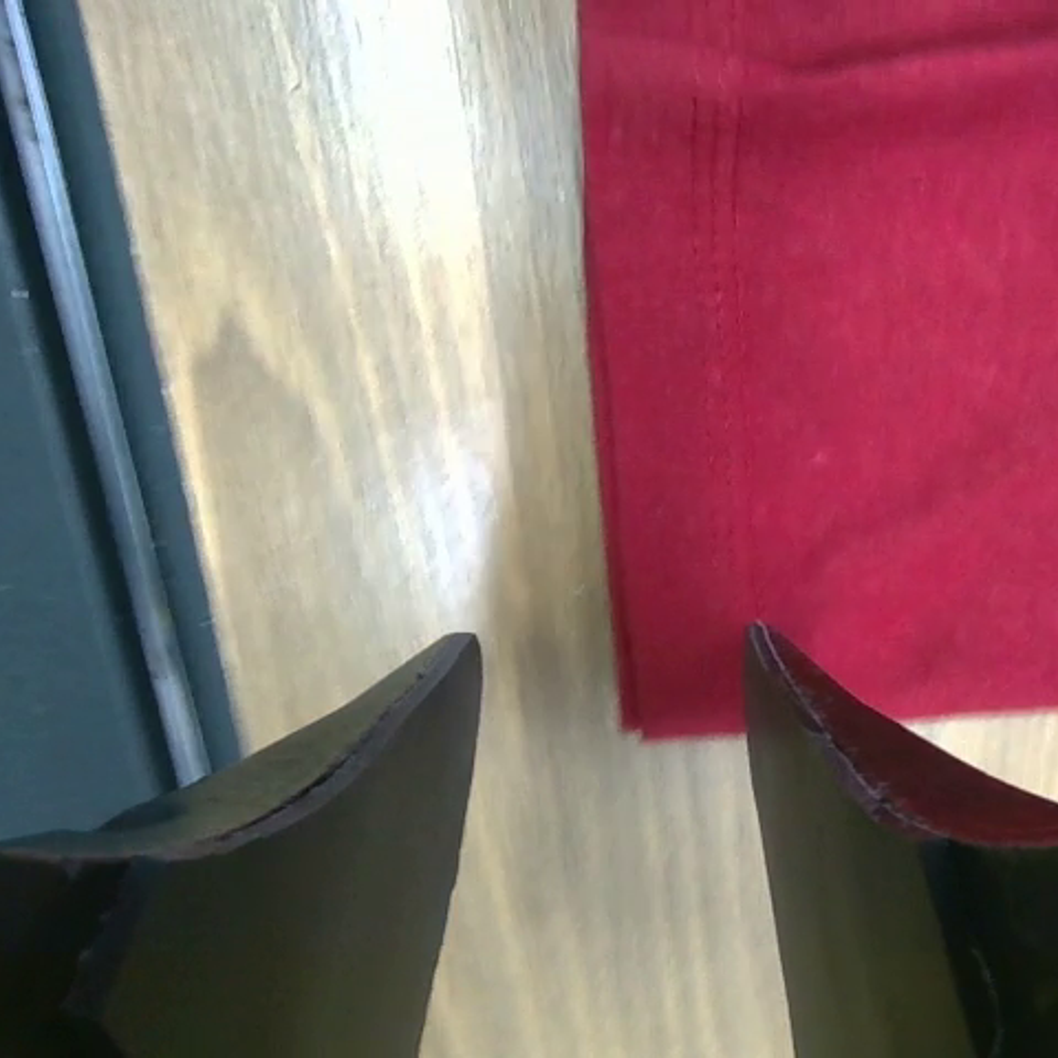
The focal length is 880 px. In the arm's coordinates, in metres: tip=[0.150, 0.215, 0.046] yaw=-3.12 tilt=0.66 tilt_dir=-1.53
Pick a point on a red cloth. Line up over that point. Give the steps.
Red cloth: at (966, 281)
Going straight down, the gripper lands at: (615, 609)
Gap right in the picture: about 0.062 m
Gap up in the picture: about 0.061 m
Picture right, in the arm's axes = (cos(yaw), sin(yaw)) = (cos(-3.12), sin(-3.12)) = (-1.000, -0.022)
Picture up, in the arm's axes = (-sin(yaw), cos(yaw)) = (0.022, -1.000)
Move = gap right * picture right + gap up * picture up = 0.062 * (-1.000, -0.022) + 0.061 * (0.022, -1.000) = (-0.061, -0.062) m
Target = tip + move = (0.150, 0.215) + (-0.061, -0.062) = (0.089, 0.153) m
Distance to move = sqrt((-0.061)^2 + (-0.062)^2) = 0.087 m
Lined up to begin with (within 0.02 m)? 0.087 >= 0.02, so no
